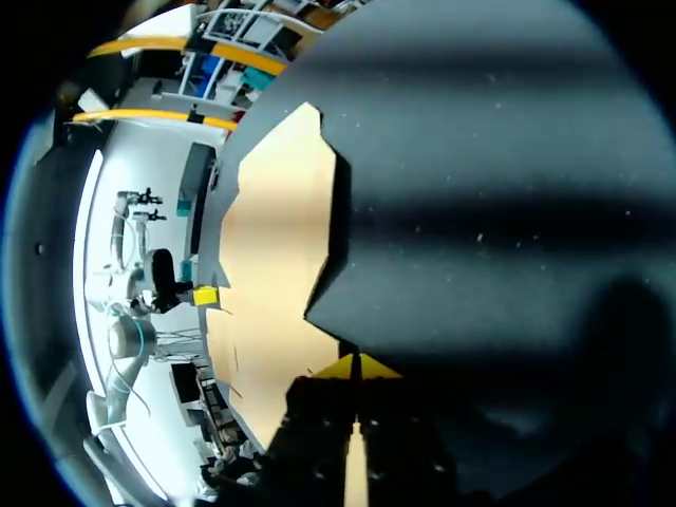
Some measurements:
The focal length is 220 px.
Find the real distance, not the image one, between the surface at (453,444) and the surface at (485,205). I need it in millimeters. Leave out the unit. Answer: 105
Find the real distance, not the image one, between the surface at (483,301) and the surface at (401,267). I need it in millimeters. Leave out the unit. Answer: 39
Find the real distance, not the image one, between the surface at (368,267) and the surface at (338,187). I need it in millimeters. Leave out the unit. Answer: 56
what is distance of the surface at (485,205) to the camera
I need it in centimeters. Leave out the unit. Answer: 7.2
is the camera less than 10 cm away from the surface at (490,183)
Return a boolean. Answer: true
